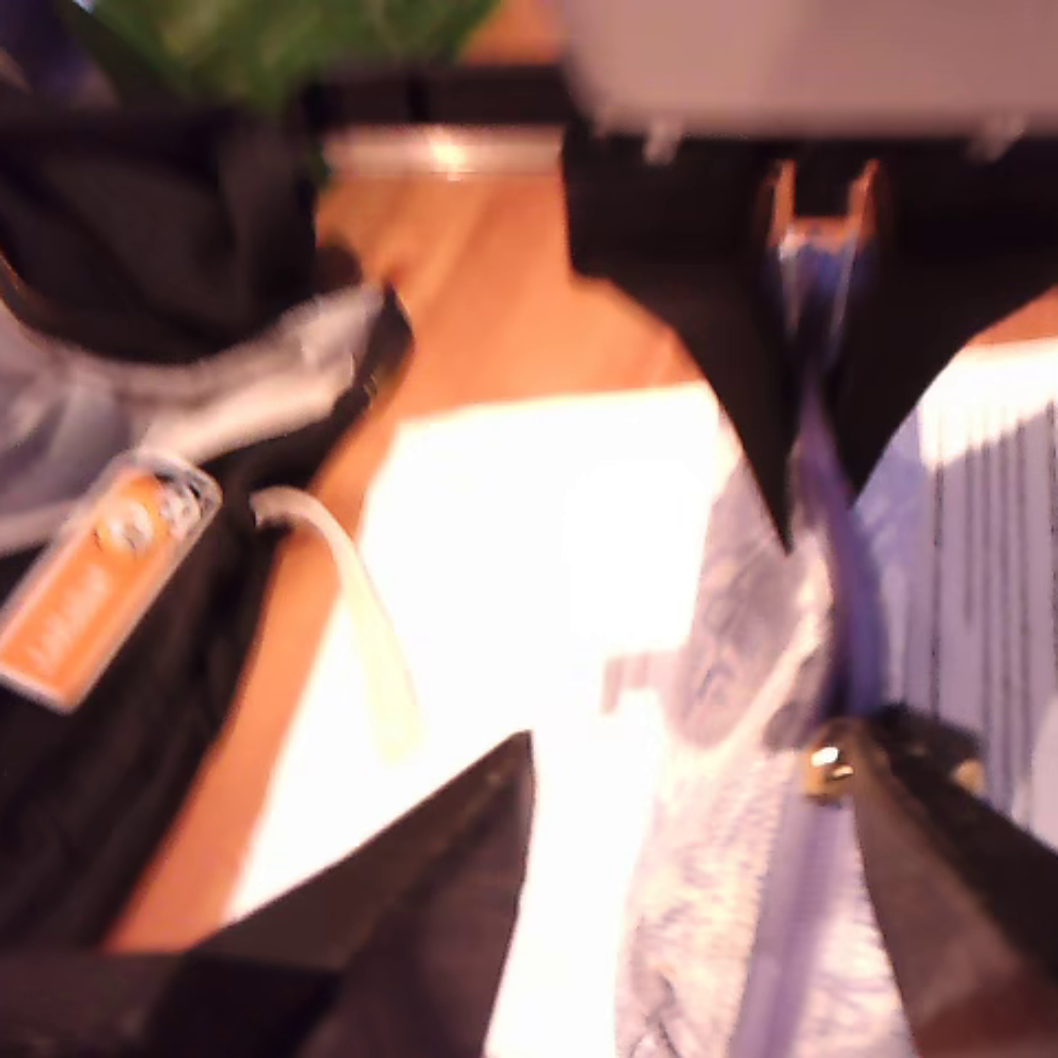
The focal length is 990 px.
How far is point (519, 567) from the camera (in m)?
0.335
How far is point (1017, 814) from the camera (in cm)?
23.8
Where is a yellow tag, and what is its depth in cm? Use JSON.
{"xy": [76, 607], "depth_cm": 38.4}
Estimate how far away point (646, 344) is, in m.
0.367
